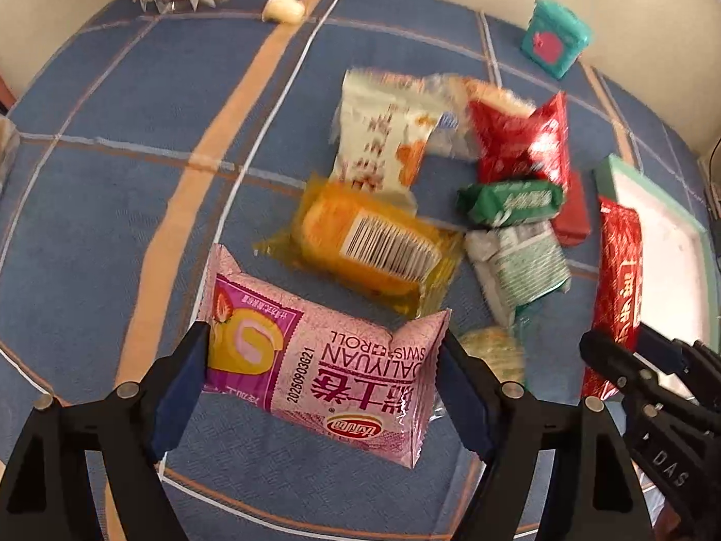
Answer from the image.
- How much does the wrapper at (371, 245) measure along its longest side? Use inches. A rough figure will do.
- 4 inches
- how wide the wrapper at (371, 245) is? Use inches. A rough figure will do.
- 2 inches
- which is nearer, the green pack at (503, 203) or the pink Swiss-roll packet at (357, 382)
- The pink Swiss-roll packet
